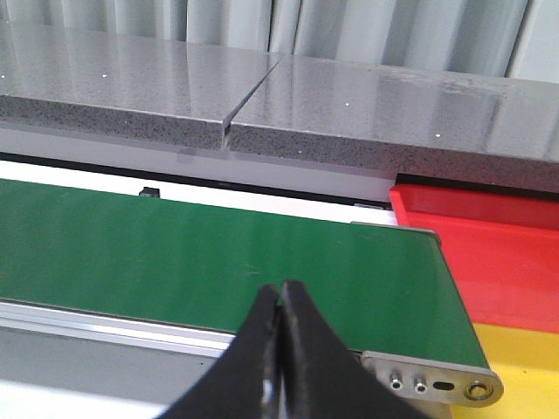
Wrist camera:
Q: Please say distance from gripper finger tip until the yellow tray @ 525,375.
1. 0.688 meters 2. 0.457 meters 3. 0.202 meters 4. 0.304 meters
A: 4
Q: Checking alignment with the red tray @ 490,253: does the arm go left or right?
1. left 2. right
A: 2
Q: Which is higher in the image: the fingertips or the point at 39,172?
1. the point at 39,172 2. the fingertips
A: 1
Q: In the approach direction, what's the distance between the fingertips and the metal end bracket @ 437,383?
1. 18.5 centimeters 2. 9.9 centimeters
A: 2
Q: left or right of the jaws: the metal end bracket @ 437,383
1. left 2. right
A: 2
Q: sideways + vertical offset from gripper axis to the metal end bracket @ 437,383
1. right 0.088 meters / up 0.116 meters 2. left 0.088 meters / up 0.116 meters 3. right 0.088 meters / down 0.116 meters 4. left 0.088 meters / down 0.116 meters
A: 3
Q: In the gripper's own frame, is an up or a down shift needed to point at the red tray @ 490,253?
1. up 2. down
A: 2
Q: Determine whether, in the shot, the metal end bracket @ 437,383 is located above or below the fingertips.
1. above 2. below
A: 2
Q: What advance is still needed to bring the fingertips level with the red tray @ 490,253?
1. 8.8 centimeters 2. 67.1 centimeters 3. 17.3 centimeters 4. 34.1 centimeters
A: 4
